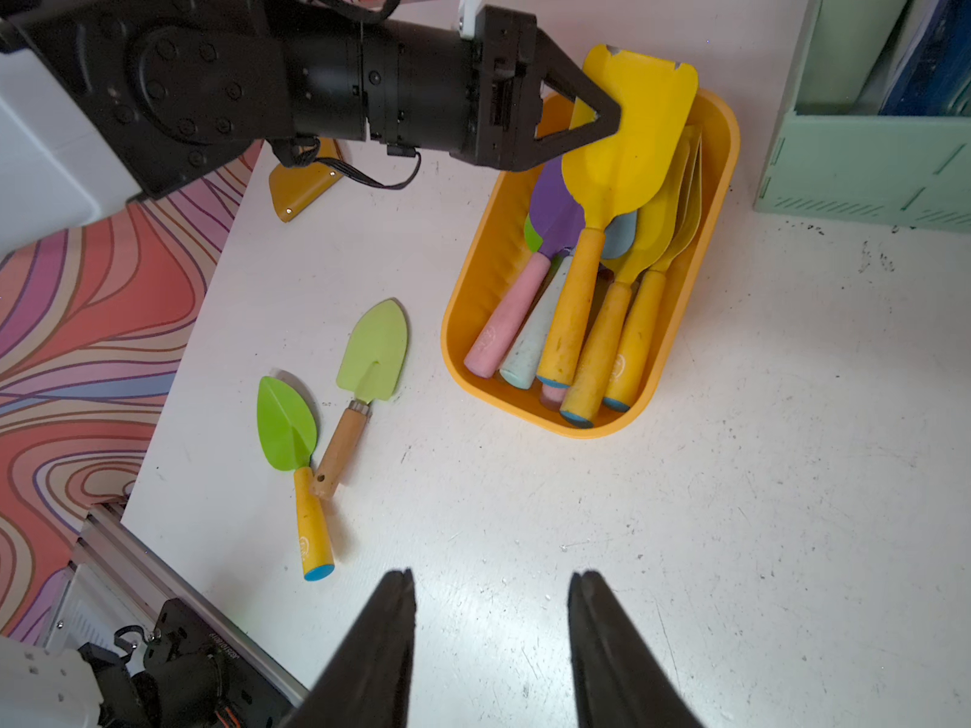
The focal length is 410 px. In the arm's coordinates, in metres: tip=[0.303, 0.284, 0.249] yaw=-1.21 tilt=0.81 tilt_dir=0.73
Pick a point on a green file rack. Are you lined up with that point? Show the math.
Green file rack: pixel (920, 171)
Spot straight below the gripper: (613, 523)
Gap right in the image ≈ 0.195 m
Gap up in the image ≈ 0.190 m
Image right, in the arm's axes = (cos(yaw), sin(yaw)) = (cos(-1.21), sin(-1.21)) = (0.353, -0.936)
Image up, in the arm's axes = (-sin(yaw), cos(yaw)) = (0.936, 0.353)
Move = gap right · image right + gap up · image up = 0.195 · (0.353, -0.936) + 0.190 · (0.936, 0.353) = (0.247, -0.115) m
Goal = tip + move = (0.303, 0.284) + (0.247, -0.115) = (0.550, 0.169) m
Length of the move = √(0.247² + (-0.115)²) = 0.272 m
Lined up (within 0.02 m)? 0.272 ≥ 0.02, so no
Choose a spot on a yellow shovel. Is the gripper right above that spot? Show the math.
Yellow shovel: pixel (641, 125)
Spot straight below the gripper: (613, 523)
Gap right in the image ≈ 0.046 m
Gap up in the image ≈ 0.234 m
Image right, in the arm's axes = (cos(yaw), sin(yaw)) = (cos(-1.21), sin(-1.21)) = (0.353, -0.936)
Image up, in the arm's axes = (-sin(yaw), cos(yaw)) = (0.936, 0.353)
Move = gap right · image right + gap up · image up = 0.046 · (0.353, -0.936) + 0.234 · (0.936, 0.353) = (0.235, 0.040) m
Goal = tip + move = (0.303, 0.284) + (0.235, 0.040) = (0.538, 0.324) m
Length of the move = √(0.235² + 0.040²) = 0.238 m
Lined up (within 0.02 m)? 0.238 ≥ 0.02, so no
